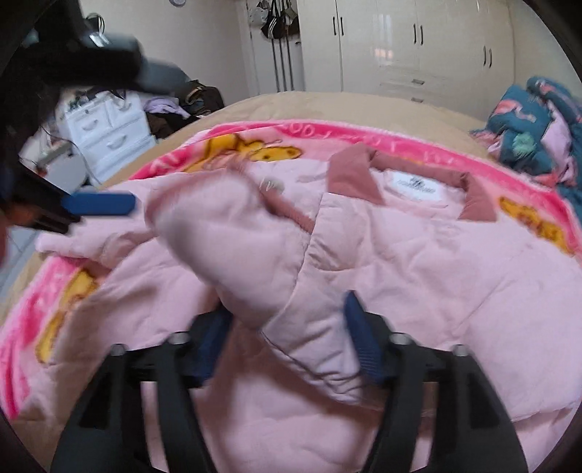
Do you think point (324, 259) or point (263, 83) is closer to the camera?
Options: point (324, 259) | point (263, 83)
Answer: point (324, 259)
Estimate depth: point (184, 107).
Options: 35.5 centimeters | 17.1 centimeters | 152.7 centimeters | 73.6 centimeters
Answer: 152.7 centimeters
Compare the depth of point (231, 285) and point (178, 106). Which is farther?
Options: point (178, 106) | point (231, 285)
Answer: point (178, 106)
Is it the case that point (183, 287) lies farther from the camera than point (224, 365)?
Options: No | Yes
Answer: Yes
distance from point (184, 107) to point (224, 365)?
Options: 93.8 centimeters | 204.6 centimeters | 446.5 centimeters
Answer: 204.6 centimeters
